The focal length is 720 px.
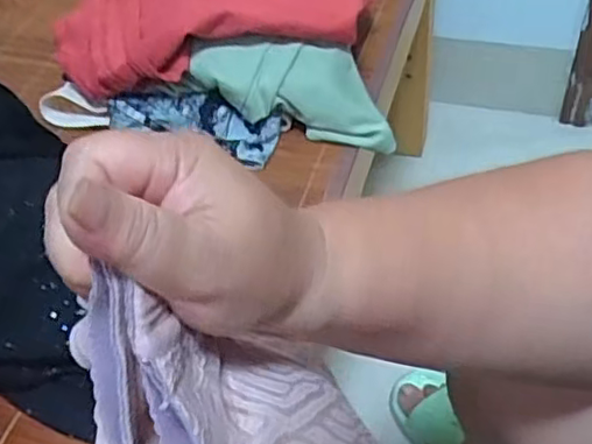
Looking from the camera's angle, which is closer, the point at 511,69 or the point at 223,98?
the point at 223,98

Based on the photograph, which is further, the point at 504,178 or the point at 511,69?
the point at 511,69

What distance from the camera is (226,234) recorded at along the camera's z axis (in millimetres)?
235

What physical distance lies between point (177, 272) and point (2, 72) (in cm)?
59.3

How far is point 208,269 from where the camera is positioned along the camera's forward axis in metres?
0.229

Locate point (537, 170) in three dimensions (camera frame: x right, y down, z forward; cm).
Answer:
(11.8, -2.5, 35.4)

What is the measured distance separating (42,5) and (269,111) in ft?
1.250

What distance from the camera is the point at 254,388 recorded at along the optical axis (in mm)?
283

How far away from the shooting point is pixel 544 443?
1.381 feet

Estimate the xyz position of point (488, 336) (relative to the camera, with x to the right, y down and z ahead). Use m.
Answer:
(0.084, 0.049, 0.316)

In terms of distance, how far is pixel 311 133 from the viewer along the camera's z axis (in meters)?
0.582

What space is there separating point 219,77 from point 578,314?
33.9 cm

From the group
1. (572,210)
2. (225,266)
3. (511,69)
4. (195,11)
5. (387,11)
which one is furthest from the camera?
(511,69)

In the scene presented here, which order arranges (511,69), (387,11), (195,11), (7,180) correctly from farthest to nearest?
(511,69) → (387,11) → (195,11) → (7,180)

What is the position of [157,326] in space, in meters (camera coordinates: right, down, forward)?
(-0.045, 0.034, 0.236)

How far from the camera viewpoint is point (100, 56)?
59.3cm

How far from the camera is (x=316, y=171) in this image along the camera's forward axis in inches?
22.37

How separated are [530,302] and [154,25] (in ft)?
1.256

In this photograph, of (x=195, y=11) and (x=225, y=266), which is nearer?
(x=225, y=266)

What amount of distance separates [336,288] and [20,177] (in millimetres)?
282

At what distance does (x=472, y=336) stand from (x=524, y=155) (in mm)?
935

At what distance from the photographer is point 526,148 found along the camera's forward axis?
3.875 feet

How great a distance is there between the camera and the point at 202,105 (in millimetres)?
598
